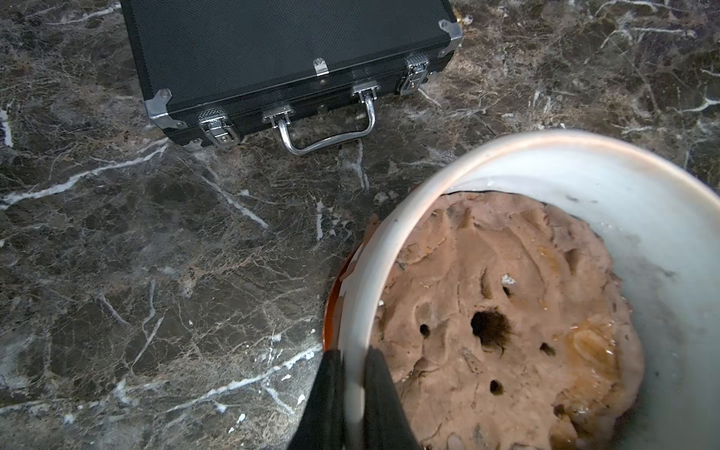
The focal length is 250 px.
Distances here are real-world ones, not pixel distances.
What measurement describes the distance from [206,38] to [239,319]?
239mm

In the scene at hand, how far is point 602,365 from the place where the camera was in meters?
0.135

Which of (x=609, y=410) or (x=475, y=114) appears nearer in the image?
(x=609, y=410)

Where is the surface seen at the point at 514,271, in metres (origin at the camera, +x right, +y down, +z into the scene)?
(0.090, 0.028, 0.141)

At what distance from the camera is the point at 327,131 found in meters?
0.282

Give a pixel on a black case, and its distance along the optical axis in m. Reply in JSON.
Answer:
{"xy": [288, 42], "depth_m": 0.227}

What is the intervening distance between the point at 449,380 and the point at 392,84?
259 millimetres

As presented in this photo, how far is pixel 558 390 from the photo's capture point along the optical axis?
132mm

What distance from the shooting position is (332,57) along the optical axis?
22.9 centimetres

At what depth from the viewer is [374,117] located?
27.1 centimetres

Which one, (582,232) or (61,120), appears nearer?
(582,232)

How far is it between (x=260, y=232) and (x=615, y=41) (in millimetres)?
522

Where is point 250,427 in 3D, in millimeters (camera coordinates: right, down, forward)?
(-93, 176, 227)

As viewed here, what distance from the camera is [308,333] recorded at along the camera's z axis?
245 millimetres

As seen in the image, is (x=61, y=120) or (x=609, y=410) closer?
(x=609, y=410)

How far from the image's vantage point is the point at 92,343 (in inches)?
8.86

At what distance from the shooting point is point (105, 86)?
0.266m

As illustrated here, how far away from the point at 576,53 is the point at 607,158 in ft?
1.109
